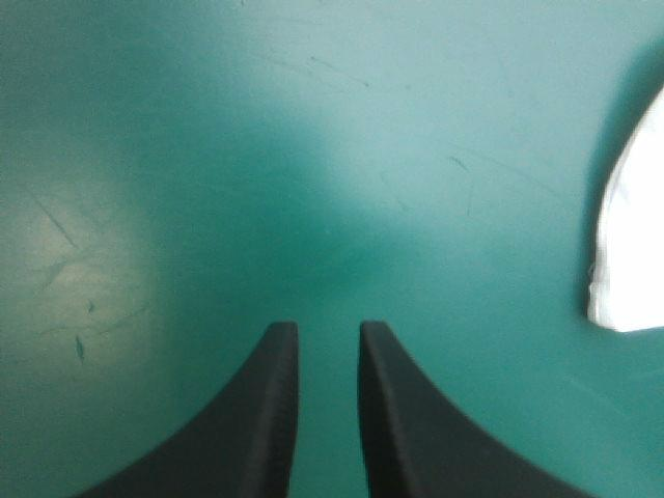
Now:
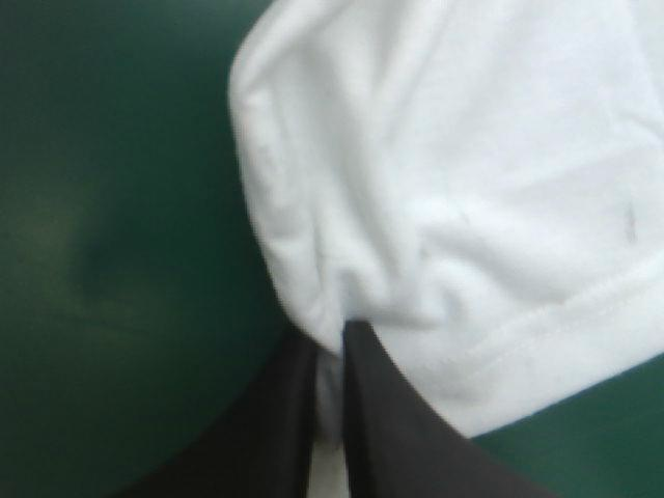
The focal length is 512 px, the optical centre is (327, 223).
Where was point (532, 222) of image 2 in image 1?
out of view
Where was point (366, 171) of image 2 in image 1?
out of view
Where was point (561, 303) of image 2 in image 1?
out of view
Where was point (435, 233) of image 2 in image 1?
out of view
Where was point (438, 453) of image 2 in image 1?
on the gripper
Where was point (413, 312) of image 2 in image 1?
out of view
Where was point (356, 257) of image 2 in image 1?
out of view
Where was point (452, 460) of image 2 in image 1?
on the gripper
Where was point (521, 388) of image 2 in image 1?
out of view
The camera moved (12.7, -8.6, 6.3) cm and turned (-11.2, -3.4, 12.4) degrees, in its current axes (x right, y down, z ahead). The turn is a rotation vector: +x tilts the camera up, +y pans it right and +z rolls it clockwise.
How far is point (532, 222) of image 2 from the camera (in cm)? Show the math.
In image 1: out of view, so can't triangulate
Estimated depth ≈ 11.2 cm
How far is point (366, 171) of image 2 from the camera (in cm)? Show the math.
In image 1: out of view, so can't triangulate
Estimated depth ≈ 10.4 cm
